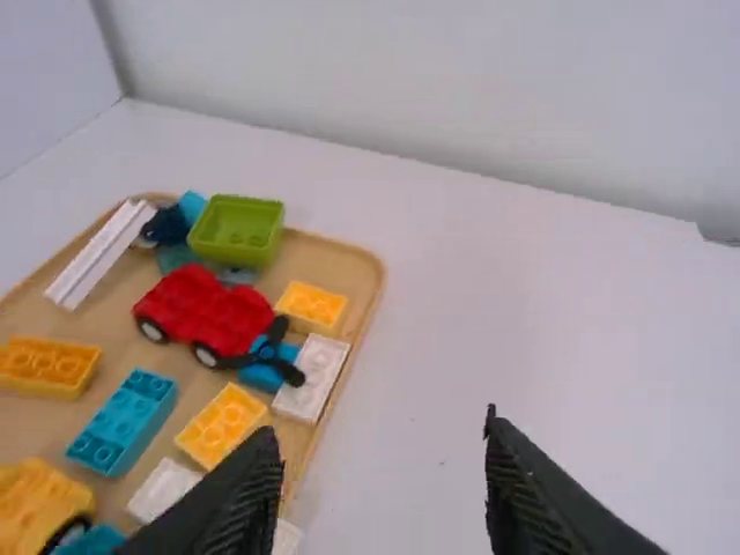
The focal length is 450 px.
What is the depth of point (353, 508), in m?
0.272
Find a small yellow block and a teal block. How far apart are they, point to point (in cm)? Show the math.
Small yellow block: at (310, 305), depth ≈ 34.3 cm
Teal block: at (123, 422), depth ≈ 27.1 cm
Gap across the image ≈ 12.3 cm
Depth gap = 34.3 − 27.1 = 7.2 cm
Straight-line distance = √(gap across the image² + depth gap²) = √(12.3² + 7.2²) = 14.3 cm
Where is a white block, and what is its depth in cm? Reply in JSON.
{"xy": [310, 377], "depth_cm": 31.3}
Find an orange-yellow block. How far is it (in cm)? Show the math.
Pixel: (50, 365)
Edge pixels: (44, 397), (52, 340)
Size in the image = √((52 − 44)² + (397 − 340)²) = 58 px
True size ≈ 3.8 cm
Depth = focal length × true size ÷ size in the image = 450 × 3.8 ÷ 58 = 29.5 cm
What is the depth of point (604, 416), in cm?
32.6
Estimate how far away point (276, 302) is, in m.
0.371
